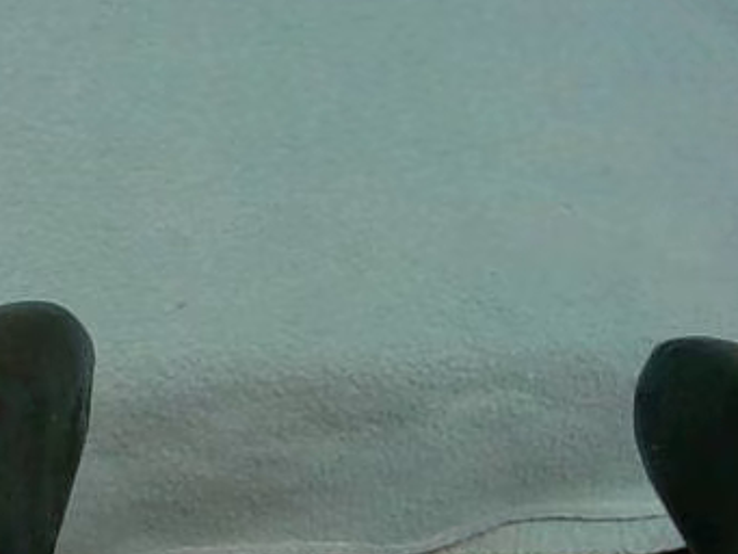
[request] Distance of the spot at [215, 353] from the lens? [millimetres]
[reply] Looks like 202mm.
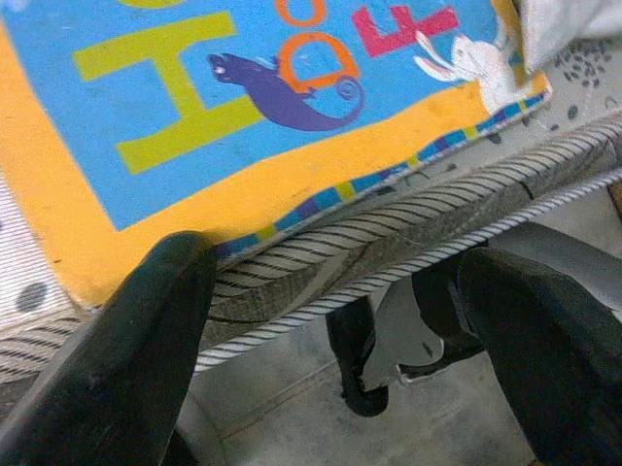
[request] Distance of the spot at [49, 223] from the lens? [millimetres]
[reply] Looks like 94mm.
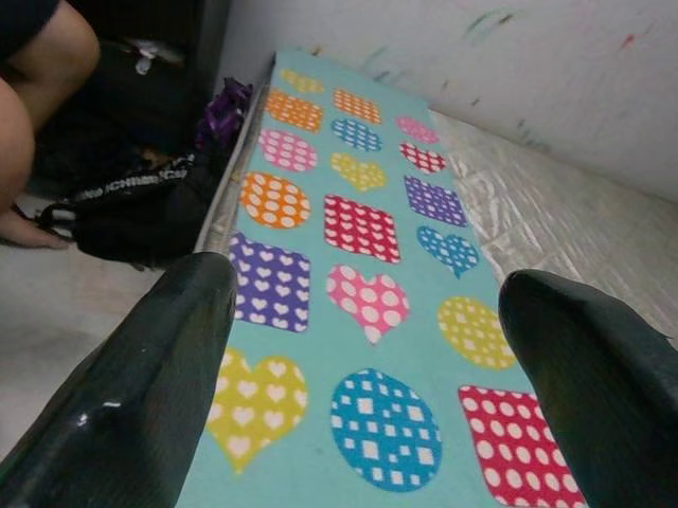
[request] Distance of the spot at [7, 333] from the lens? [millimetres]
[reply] Looks like 784mm.
